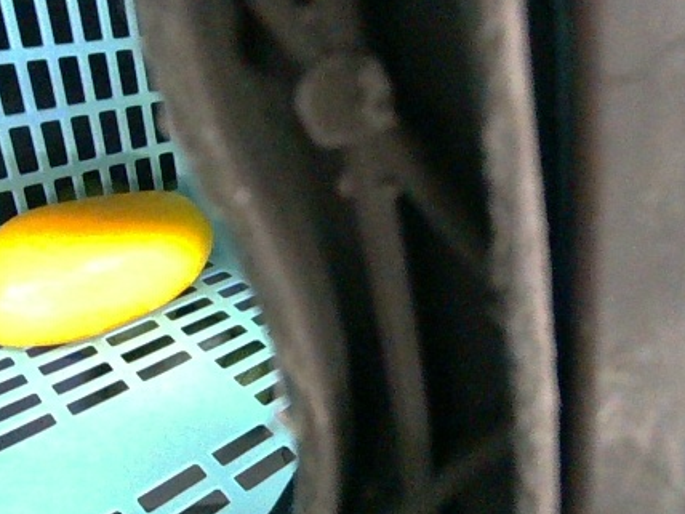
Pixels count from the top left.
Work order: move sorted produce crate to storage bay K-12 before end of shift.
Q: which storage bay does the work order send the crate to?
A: Bay K-12
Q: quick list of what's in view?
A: A smooth yellow mango-like fruit, a light blue slotted plastic basket, a dark ribbed part in the foreground, and a plain greyish-brown surface at the right.
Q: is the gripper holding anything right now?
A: No, nothing looks to be held in the gripper.
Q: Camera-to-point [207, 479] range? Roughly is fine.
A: 8in.
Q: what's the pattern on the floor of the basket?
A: Rows of rectangular slots
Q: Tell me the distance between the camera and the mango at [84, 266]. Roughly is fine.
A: 10in.
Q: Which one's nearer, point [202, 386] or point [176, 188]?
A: Point [202, 386].
